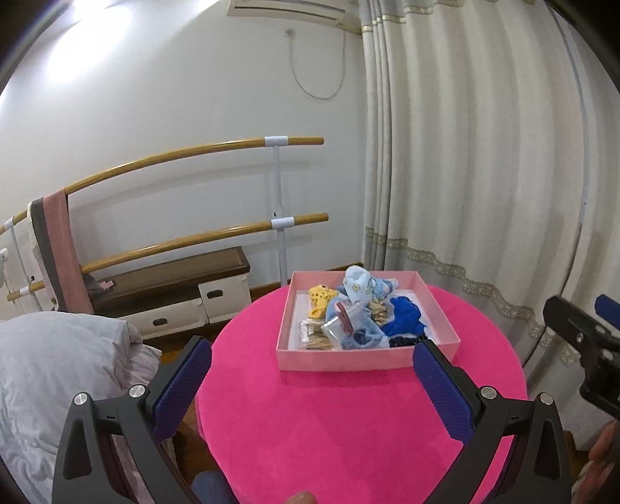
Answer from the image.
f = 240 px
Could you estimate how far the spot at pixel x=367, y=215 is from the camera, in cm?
171.9 centimetres
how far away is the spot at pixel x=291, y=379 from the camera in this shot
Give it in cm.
32.7 centimetres
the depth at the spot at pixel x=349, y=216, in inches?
72.3 inches
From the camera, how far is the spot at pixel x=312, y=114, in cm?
136.2 centimetres
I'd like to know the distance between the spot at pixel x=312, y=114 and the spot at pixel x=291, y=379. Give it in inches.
62.3 inches
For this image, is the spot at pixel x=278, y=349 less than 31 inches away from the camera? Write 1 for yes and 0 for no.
1
